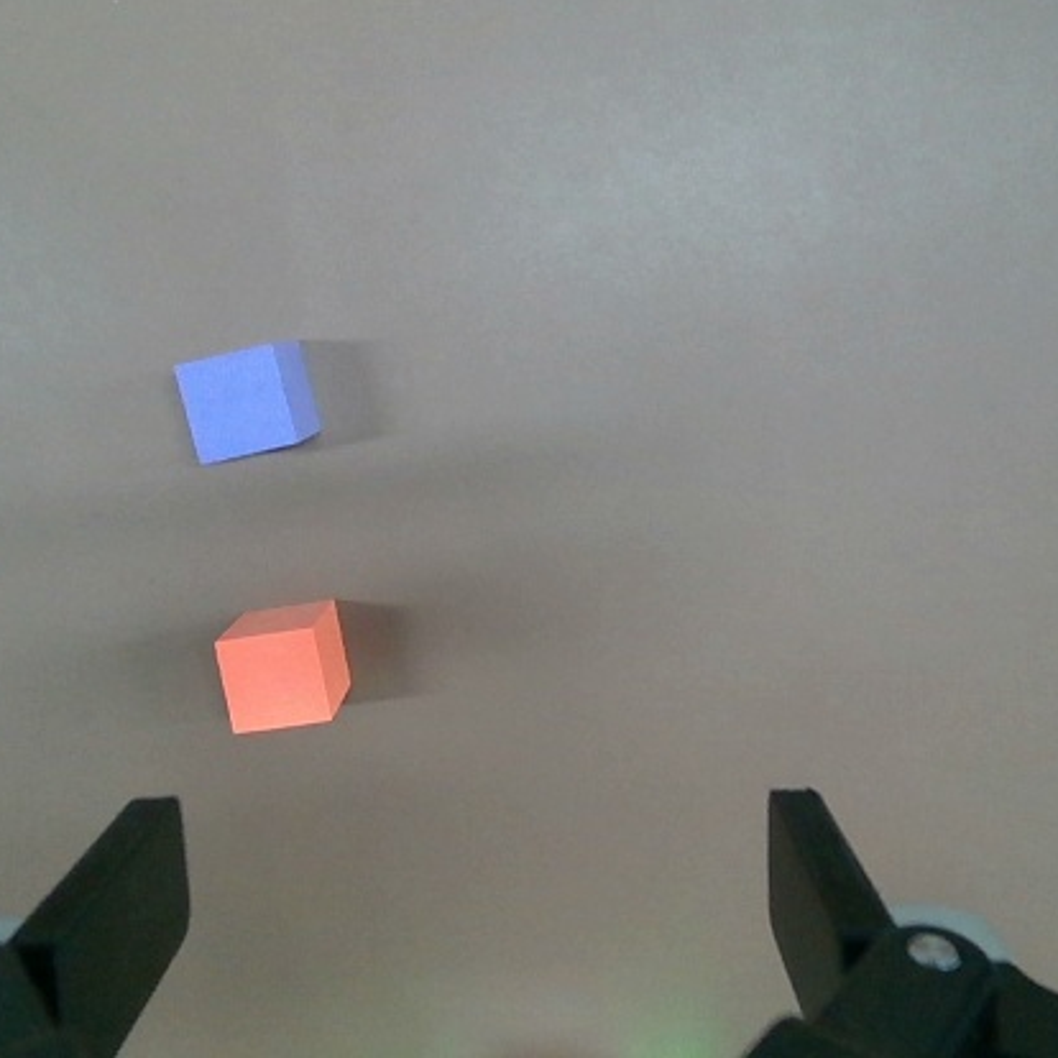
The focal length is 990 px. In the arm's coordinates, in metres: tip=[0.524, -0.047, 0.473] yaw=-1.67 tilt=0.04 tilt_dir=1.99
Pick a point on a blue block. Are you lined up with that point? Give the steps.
Blue block: at (249, 399)
Going straight down, the gripper lands at: (545, 440)
Gap right in the picture ≈ -0.169 m
Gap up in the picture ≈ 0.033 m
Picture right, in the arm's axes = (cos(yaw), sin(yaw)) = (cos(-1.67), sin(-1.67)) = (-0.099, -0.995)
Picture up, in the arm's axes = (-sin(yaw), cos(yaw)) = (0.995, -0.099)
Move = gap right × picture right + gap up × picture up = -0.169 × (-0.099, -0.995) + 0.033 × (0.995, -0.099) = (0.050, 0.165) m
Target = tip + move = (0.524, -0.047) + (0.050, 0.165) = (0.574, 0.118) m
Distance to move = √(0.050² + 0.165²) = 0.172 m
Lined up (within 0.02 m)? 0.172 ≥ 0.02, so no
